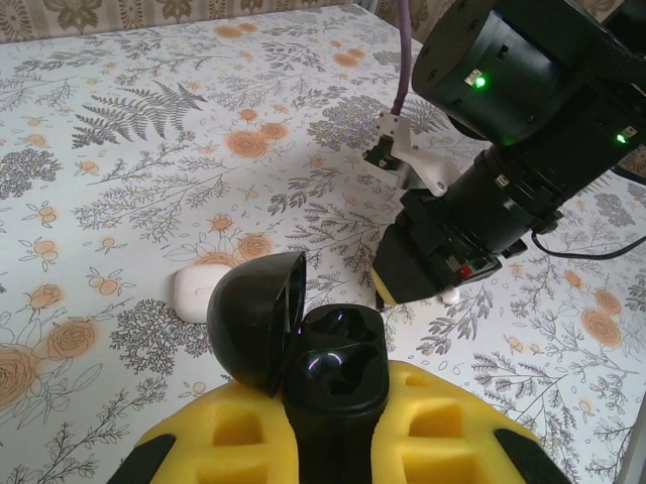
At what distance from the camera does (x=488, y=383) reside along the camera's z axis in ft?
1.008

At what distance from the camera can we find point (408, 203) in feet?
0.842

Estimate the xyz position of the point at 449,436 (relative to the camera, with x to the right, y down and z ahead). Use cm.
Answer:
(2.2, 3.4, 6.9)

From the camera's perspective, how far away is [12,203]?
12.24 inches

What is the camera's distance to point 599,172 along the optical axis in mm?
212

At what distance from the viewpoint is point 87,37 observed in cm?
48.9

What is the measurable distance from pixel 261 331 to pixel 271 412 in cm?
1.4

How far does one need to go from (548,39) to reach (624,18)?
6.3 centimetres

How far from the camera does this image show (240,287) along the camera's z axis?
7.4cm

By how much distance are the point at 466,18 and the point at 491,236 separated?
126 millimetres

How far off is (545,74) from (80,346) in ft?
1.018

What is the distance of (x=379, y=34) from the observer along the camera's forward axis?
714 millimetres

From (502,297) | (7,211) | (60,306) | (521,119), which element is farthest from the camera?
(502,297)

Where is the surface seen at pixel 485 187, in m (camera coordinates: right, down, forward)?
(0.097, -0.034, 0.240)

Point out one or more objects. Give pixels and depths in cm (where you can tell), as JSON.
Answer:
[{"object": "small white rounded box", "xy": [203, 290]}, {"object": "black charging case", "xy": [338, 352], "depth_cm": 8.2}]

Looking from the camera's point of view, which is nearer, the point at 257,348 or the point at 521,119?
the point at 257,348

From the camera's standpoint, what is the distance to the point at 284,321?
0.079m
